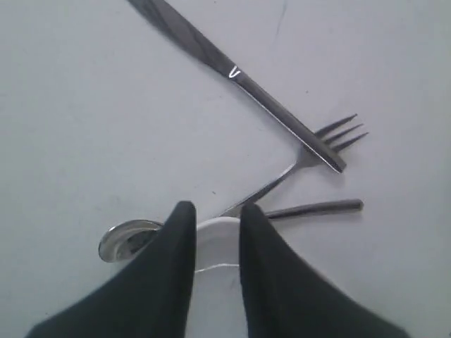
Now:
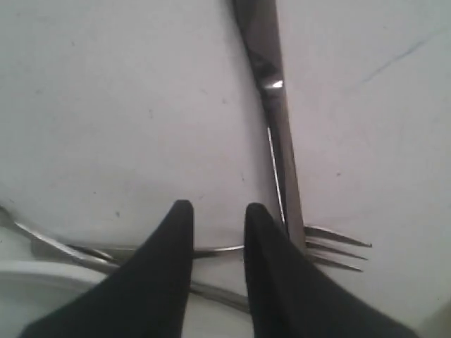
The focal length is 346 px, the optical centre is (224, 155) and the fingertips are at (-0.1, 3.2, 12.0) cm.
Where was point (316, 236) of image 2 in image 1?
[326, 133]
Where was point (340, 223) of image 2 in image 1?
[332, 113]
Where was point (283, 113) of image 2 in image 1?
[251, 82]
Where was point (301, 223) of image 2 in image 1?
[309, 133]
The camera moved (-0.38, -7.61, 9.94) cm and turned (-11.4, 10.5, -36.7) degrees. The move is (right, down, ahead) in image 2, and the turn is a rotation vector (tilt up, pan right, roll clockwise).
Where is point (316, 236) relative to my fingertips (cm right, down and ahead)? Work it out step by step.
Match in image 1: (326, 133)
Lens distortion: small
With the camera's turn undone = (326, 133) rotated by (11.4, -10.5, 36.7) degrees = (279, 114)
Parallax in y = 114 - 236 = -122 px
Pixels from centre = 114 - 155 = -41 px
Depth = (focal length * move down - pixels from centre * move ahead) / parallax = (346 * (-7.61) - (-41) * 9.94) / (-122) = (-2633.06 - (-407.54)) / (-122) = -2225.52 / (-122) = 18.2 cm
Right of the camera = (x - centre x) * depth / focal length = (316 - 224) * 18.2 / 346 = 4.8 cm
Down from the camera = (y - centre y) * depth / focal length = (236 - 155) * 18.2 / 346 = 4.3 cm
From the fingertips = (right, down, depth) - fingertips = (4.8, 4.3, 18.2) - (-0.1, 3.2, 12.0) = (4.9, 1.1, 6.2) cm
Between the fingers? no
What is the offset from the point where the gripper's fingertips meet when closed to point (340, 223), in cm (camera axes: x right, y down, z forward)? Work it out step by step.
Match in image 1: (332, 113)
Lens distortion: small
With the camera's turn undone = (332, 113) rotated by (11.4, -10.5, 36.7) degrees = (296, 102)
Parallax in y = 102 - 223 = -121 px
Pixels from centre = 102 - 155 = -53 px
Depth = (focal length * move down - pixels from centre * move ahead) / parallax = (346 * (-7.61) - (-53) * 9.94) / (-121) = (-2633.06 - (-526.82)) / (-121) = -2106.24 / (-121) = 17.4 cm
Right of the camera = (x - centre x) * depth / focal length = (340 - 224) * 17.4 / 346 = 5.8 cm
Down from the camera = (y - centre y) * depth / focal length = (223 - 155) * 17.4 / 346 = 3.4 cm
From the fingertips = (right, down, depth) - fingertips = (5.8, 3.4, 17.4) - (-0.1, 3.2, 12.0) = (5.9, 0.2, 5.4) cm
Between the fingers? no
